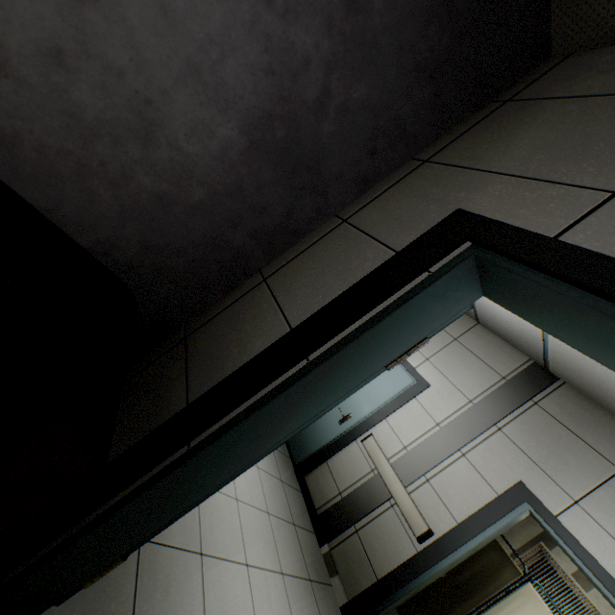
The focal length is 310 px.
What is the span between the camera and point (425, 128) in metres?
1.53

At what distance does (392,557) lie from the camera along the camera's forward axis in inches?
123

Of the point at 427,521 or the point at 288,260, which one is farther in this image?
the point at 427,521

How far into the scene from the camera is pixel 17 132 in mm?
1050

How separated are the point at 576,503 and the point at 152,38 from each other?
431cm

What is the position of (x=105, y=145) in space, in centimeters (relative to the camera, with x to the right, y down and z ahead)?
(-75, -60, 115)

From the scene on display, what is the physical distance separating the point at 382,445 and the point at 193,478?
3.38 m

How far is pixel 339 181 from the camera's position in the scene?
1516mm

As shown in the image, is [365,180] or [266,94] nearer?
[266,94]

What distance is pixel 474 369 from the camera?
3.97 metres

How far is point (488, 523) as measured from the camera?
2924 mm

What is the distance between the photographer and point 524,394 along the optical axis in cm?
348

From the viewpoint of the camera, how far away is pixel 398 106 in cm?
143

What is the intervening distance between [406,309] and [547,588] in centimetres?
806

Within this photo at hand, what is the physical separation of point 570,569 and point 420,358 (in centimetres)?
543

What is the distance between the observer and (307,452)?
4344 mm

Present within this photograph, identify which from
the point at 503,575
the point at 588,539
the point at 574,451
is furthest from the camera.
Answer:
the point at 503,575

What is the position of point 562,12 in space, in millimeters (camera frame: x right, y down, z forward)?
(1181, -1364, 1424)

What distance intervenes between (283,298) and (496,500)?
3209mm

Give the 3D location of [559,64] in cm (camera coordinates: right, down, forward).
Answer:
(121, -116, 147)

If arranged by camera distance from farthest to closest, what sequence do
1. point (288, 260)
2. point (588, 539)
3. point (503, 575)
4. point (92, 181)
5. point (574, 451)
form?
point (503, 575) → point (574, 451) → point (588, 539) → point (288, 260) → point (92, 181)

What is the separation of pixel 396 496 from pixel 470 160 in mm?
3465
